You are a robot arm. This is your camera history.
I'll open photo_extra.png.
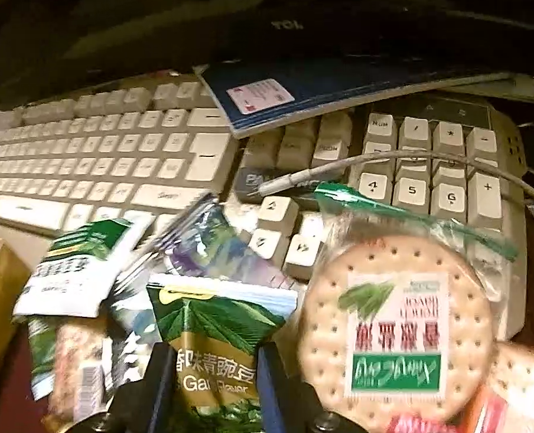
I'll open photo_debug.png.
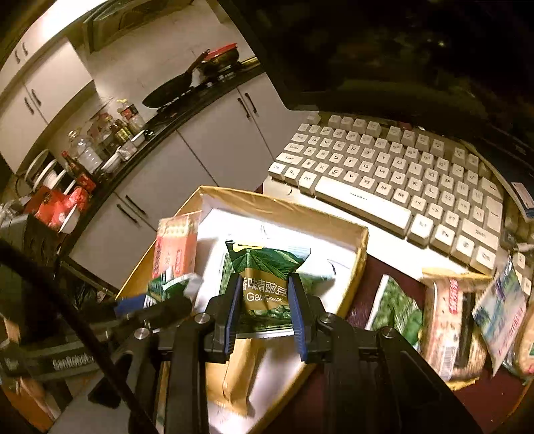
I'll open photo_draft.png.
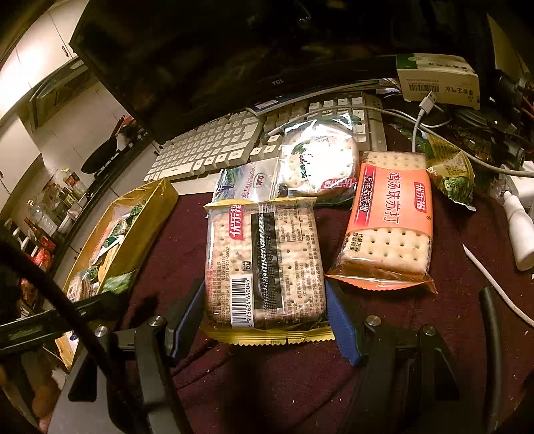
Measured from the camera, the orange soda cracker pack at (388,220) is 10.5 cm away.
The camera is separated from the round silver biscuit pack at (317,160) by 15.8 cm.
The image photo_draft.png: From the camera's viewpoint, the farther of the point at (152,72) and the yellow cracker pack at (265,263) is the point at (152,72).
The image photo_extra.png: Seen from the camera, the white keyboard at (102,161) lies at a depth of 21.7 cm.
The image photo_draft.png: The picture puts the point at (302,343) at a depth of 10.1 cm.
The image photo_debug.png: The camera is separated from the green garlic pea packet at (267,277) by 11.2 cm.
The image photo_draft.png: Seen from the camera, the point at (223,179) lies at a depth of 23.4 cm.
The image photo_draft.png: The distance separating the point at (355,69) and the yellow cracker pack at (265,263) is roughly 27.1 cm.
